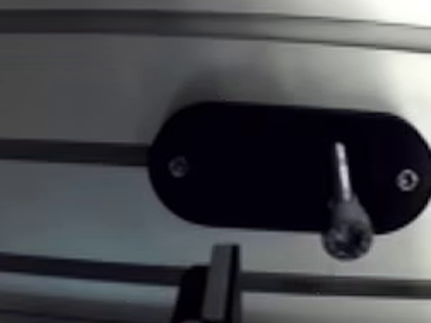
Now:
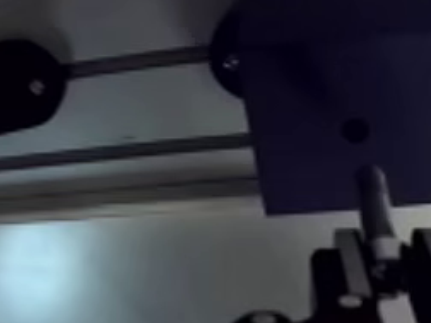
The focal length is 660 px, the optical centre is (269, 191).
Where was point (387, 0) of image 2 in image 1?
out of view
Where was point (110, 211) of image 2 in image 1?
out of view
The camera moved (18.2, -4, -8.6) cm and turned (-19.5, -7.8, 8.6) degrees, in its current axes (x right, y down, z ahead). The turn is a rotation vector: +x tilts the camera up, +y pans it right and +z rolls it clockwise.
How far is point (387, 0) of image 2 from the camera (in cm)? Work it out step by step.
In image 1: out of view, so can't triangulate
Depth by eye: about 22.7 cm
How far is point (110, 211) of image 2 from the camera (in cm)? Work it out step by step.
In image 1: out of view, so can't triangulate
Depth by eye: about 34.5 cm
